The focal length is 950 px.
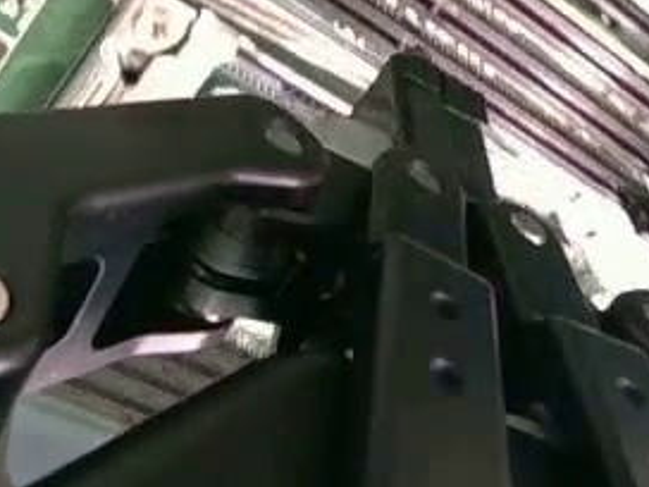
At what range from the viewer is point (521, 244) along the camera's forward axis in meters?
0.122

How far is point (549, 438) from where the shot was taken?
0.095 metres

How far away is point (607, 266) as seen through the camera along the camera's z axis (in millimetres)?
234

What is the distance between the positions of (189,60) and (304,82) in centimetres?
2.4

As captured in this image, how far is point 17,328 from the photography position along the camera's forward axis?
0.244ft

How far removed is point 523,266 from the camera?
11.7 cm

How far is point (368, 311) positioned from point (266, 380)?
0.042 ft

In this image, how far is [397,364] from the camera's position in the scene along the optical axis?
0.275 feet

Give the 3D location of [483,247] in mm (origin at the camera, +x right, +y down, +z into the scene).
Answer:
(20, 0, 120)

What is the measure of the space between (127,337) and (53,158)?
0.94 inches

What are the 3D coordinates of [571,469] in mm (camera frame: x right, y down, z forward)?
(23, 21, 90)

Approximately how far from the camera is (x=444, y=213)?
11.7 cm

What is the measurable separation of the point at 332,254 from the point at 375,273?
2.0cm

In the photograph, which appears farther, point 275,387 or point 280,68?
point 280,68

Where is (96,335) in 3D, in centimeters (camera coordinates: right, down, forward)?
(-2.5, 1.0, 10.5)

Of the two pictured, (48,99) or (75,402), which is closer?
(48,99)

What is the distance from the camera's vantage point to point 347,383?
0.088m

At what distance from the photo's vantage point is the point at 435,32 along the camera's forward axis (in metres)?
0.185

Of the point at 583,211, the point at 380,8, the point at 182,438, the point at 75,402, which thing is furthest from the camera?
the point at 75,402

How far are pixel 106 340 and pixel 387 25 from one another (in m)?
0.102

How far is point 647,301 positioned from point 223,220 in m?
0.055

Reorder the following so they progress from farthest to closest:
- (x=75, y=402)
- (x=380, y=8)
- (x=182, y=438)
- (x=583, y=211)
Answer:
(x=75, y=402), (x=583, y=211), (x=380, y=8), (x=182, y=438)
